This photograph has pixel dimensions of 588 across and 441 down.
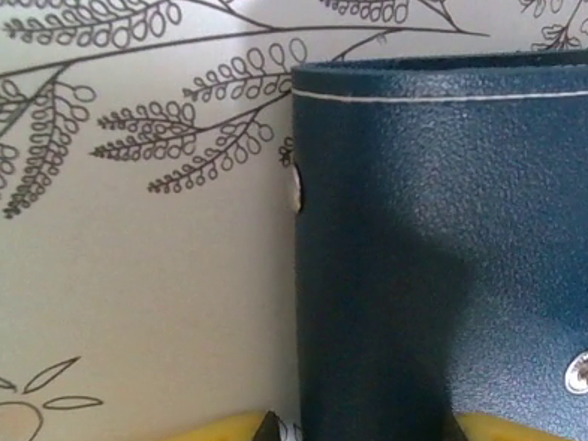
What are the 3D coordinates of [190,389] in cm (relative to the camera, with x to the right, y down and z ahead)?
(-1.5, 2.5, 8.6)

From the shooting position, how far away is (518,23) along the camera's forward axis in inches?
3.79

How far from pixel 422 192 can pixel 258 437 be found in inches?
1.59

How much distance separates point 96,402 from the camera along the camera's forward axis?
3.17 inches

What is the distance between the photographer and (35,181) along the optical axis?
0.070 m

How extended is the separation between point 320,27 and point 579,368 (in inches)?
2.75

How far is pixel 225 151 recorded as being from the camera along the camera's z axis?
7.9cm

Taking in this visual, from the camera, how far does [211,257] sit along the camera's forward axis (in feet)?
0.271

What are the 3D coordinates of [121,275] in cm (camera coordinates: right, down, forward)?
(-2.2, 0.7, 7.8)

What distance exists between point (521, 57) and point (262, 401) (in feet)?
0.231

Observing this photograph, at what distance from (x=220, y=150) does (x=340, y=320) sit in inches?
1.10

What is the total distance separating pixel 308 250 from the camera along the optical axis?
7.9cm

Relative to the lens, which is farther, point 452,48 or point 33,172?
point 452,48

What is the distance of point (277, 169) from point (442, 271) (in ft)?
0.089

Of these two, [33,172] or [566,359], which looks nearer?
[33,172]

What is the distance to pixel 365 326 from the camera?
3.10 inches

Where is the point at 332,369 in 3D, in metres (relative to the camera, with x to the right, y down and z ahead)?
(0.006, 0.021, 0.082)

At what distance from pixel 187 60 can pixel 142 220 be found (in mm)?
21

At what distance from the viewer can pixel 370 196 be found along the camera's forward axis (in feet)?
0.238

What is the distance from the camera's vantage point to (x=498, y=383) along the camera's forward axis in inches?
3.51
